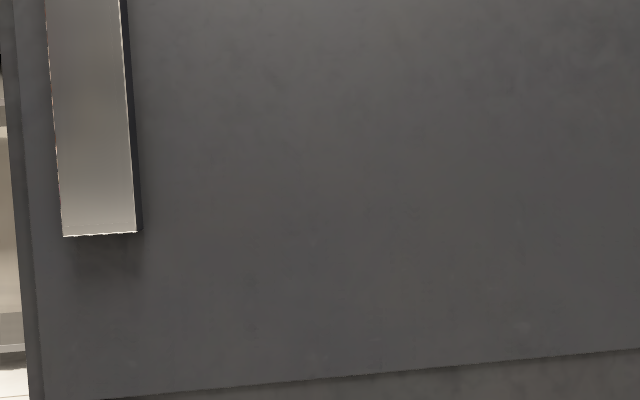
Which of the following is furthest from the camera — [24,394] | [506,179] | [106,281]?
[24,394]

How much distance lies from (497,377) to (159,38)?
0.595 meters

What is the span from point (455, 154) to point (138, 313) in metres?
0.432

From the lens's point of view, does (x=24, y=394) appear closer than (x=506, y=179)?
No

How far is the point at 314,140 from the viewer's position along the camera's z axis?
0.645 m

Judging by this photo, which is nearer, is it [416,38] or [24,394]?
[416,38]

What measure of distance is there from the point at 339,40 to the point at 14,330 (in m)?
1.152

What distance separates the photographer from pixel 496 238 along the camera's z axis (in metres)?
0.671

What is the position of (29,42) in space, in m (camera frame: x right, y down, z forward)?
(-0.334, -0.181, 0.610)

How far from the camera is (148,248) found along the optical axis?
24.82 inches

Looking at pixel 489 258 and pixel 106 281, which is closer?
pixel 106 281

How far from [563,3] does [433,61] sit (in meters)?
0.184

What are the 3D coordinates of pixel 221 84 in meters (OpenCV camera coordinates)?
(-0.118, -0.138, 0.632)

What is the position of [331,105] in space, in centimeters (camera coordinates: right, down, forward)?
(1.4, -11.5, 64.5)

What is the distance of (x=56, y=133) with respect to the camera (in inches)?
22.79

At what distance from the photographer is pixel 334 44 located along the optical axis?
643 millimetres

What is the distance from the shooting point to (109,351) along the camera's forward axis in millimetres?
630

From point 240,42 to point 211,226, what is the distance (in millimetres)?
223

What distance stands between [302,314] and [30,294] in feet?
1.058

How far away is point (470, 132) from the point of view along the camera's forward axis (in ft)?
2.175

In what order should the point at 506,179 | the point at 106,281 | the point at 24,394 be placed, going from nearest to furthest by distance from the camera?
the point at 106,281
the point at 506,179
the point at 24,394

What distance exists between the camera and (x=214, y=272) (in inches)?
25.15

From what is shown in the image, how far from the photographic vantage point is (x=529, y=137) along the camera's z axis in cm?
67.0
